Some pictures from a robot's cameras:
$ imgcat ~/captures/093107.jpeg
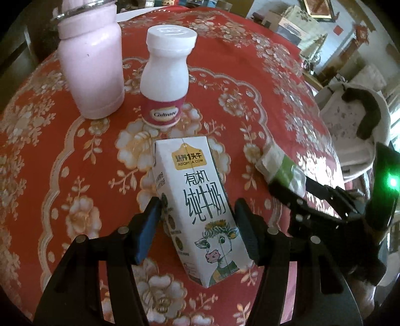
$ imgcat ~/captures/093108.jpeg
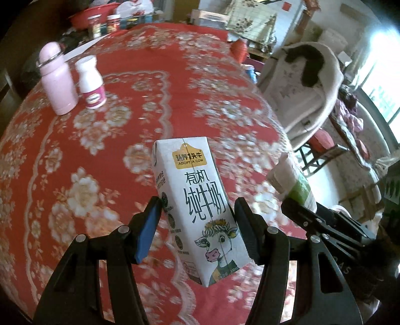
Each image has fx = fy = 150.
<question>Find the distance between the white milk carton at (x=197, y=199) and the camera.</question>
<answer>That's 10.5 cm.</answer>
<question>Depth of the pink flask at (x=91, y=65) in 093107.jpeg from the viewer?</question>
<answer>Around 9.0 cm.</answer>
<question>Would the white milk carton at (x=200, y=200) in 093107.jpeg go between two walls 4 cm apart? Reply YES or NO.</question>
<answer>NO</answer>
